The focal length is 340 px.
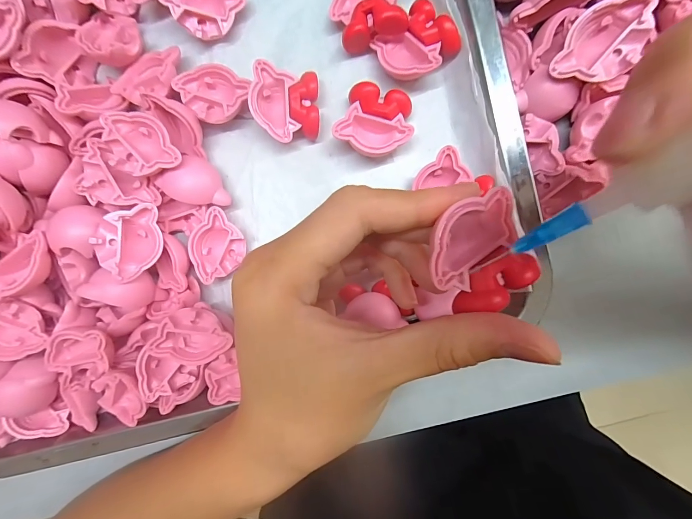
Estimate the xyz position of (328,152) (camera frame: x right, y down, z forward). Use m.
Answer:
(-0.010, -0.058, 0.185)

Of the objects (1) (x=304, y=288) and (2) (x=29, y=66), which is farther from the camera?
(2) (x=29, y=66)

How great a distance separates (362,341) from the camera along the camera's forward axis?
0.112 meters

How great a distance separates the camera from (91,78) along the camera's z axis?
0.592 feet

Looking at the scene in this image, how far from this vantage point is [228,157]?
0.617 ft

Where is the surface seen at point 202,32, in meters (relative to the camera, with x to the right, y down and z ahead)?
(-0.071, -0.113, 0.170)

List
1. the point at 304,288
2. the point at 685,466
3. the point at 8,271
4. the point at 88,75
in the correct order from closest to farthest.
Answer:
the point at 304,288, the point at 8,271, the point at 88,75, the point at 685,466

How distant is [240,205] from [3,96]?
0.116m

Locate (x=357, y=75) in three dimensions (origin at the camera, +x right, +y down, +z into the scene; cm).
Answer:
(0.6, -9.8, 18.2)

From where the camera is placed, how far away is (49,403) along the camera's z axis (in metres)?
0.190

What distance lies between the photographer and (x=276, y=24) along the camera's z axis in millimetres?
176

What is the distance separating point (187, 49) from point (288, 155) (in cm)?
7.7

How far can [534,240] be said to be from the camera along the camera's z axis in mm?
88

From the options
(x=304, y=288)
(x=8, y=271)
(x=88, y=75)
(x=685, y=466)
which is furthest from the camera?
(x=685, y=466)

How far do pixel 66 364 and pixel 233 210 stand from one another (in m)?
0.114

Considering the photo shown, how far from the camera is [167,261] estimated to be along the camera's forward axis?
17.3cm

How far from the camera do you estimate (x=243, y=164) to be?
0.187 meters

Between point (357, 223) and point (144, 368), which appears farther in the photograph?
point (144, 368)

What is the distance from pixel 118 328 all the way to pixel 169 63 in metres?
0.136

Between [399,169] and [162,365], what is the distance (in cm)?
16.3

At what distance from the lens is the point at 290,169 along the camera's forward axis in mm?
187

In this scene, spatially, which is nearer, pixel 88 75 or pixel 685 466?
pixel 88 75

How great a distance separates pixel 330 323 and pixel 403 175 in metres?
0.103
